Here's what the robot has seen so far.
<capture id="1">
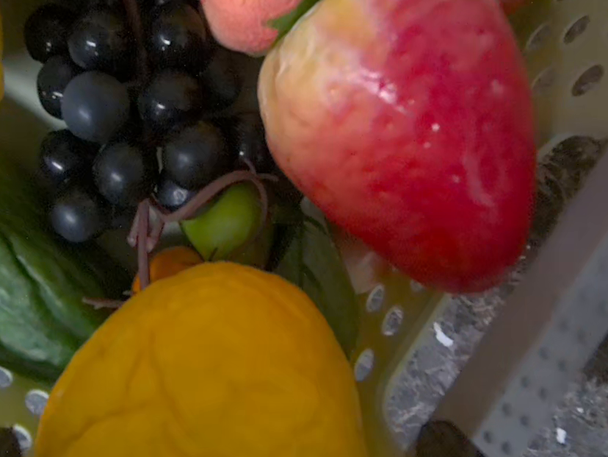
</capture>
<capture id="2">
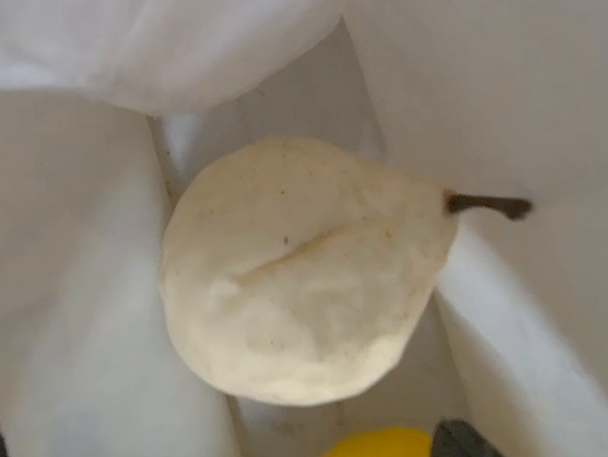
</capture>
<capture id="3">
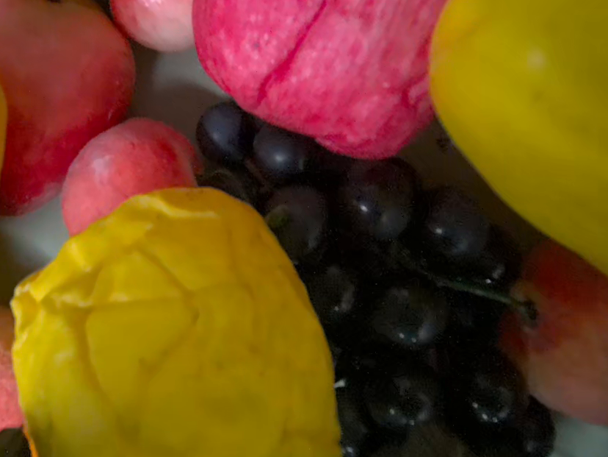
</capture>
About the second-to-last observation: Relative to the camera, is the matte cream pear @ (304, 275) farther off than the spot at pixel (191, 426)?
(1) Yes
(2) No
2
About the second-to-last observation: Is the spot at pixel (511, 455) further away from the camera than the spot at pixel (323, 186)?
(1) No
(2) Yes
2
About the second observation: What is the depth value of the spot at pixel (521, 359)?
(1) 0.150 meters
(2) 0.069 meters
1
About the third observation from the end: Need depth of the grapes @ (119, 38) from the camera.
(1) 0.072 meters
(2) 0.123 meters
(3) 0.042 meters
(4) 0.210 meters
2
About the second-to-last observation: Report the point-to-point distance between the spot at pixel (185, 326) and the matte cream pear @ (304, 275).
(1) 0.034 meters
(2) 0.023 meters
1
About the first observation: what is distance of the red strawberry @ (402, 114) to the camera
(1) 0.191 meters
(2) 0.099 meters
2
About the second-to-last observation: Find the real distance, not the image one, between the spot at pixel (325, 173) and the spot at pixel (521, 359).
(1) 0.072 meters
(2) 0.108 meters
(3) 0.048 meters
1
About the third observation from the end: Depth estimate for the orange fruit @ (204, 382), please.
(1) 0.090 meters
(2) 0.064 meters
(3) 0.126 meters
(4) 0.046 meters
1
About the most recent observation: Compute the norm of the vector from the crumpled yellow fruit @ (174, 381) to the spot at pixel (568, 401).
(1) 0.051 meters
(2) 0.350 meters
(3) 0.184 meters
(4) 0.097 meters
4
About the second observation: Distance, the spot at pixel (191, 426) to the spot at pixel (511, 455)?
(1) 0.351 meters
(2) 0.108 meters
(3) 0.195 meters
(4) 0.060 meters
2
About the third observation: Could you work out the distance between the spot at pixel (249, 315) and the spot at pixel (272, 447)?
0.020 meters
